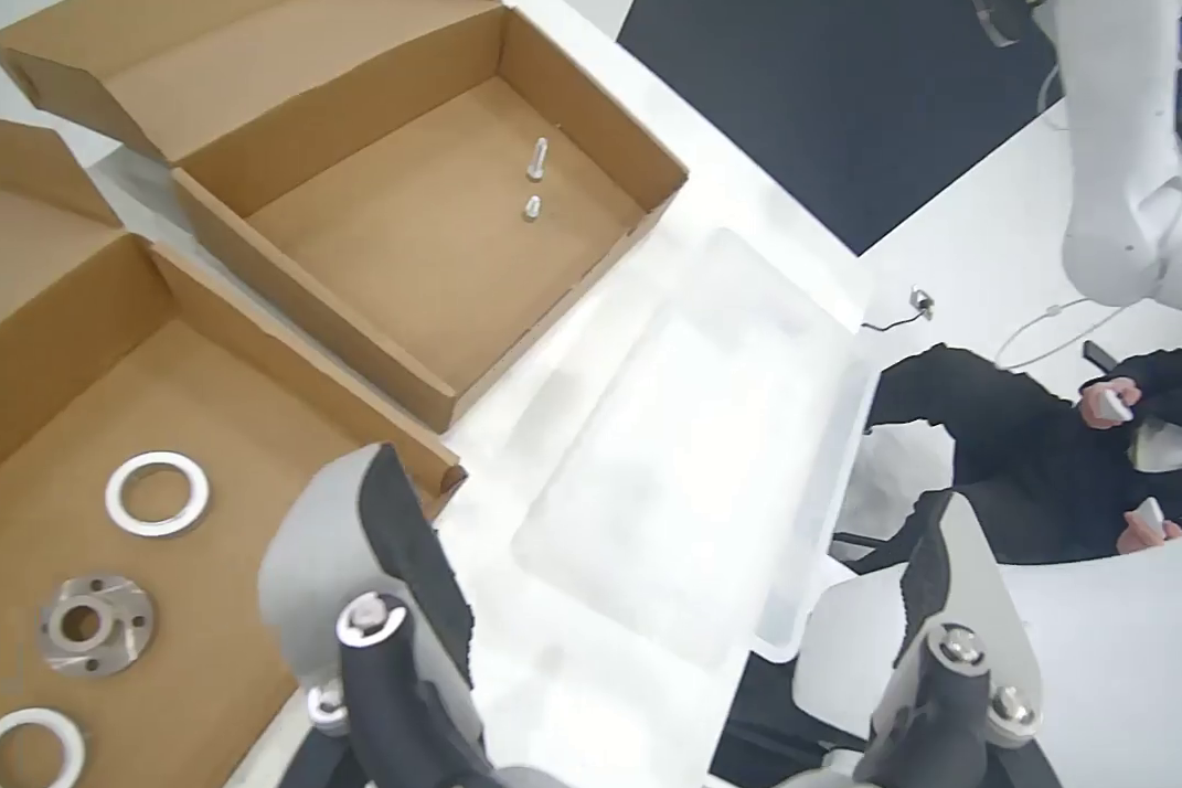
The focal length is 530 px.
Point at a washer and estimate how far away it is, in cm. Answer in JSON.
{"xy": [160, 459], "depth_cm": 29.0}
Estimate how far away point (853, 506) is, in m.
1.581
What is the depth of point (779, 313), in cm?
48.9
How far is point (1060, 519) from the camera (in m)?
1.049
